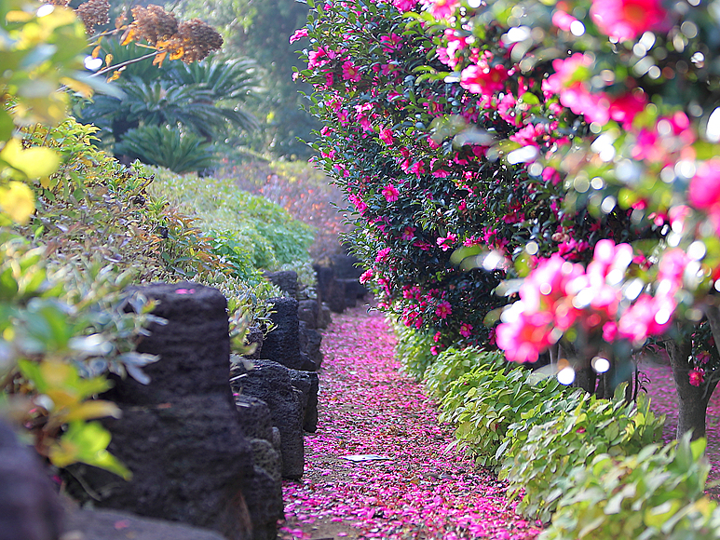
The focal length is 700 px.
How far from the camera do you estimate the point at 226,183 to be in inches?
551

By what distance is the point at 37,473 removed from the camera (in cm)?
166

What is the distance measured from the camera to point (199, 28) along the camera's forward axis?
672 cm

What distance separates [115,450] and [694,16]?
2204 millimetres

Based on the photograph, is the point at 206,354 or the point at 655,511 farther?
the point at 206,354

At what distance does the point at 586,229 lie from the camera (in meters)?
3.55

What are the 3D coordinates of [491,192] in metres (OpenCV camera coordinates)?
(0.81, -0.48, 4.27)

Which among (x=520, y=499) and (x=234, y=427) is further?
(x=520, y=499)

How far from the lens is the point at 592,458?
3.45m

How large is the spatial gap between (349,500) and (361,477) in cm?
54

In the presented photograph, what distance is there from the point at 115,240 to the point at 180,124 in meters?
14.9

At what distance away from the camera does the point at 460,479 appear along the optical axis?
4.60 meters

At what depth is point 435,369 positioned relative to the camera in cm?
701

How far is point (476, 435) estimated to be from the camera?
194 inches

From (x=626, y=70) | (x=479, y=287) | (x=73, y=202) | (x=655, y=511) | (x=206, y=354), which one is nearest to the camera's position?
(x=626, y=70)

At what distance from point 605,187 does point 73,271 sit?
2.09m

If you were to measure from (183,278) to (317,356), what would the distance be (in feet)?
11.6

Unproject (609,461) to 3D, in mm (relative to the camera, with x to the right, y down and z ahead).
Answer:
(1030, 790, 2831)

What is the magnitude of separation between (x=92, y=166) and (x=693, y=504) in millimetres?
4666

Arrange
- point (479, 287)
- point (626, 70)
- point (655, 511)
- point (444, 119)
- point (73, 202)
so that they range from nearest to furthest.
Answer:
point (626, 70) → point (655, 511) → point (444, 119) → point (73, 202) → point (479, 287)

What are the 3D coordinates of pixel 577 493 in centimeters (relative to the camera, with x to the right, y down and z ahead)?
(89, 91, 280)

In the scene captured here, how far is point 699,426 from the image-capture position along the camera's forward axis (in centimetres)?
480

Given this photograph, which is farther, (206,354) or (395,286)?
(395,286)
